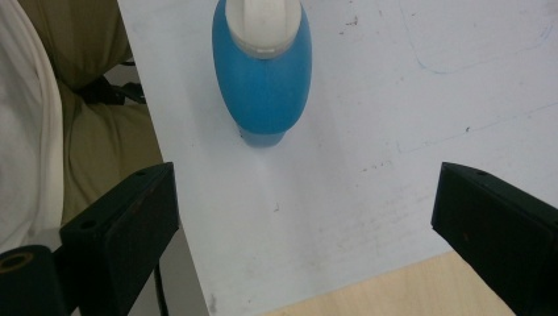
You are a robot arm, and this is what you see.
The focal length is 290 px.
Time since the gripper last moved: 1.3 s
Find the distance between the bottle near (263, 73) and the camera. Around 14.2 centimetres
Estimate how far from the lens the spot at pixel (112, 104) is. Around 52.4 centimetres
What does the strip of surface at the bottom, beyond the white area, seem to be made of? Light-coloured wood
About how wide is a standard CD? A standard CD is about 12 centimetres across.
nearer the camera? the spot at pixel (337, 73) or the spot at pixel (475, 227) The spot at pixel (475, 227)
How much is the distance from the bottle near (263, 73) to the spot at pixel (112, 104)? Around 48.9 centimetres
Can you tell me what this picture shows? A blue bottle with a white top stands on a marked white surface, with dark gripper fingers on either side and a person's clothing visible at the left.
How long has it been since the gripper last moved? It has been 1.3 seconds since the gripper last moved.
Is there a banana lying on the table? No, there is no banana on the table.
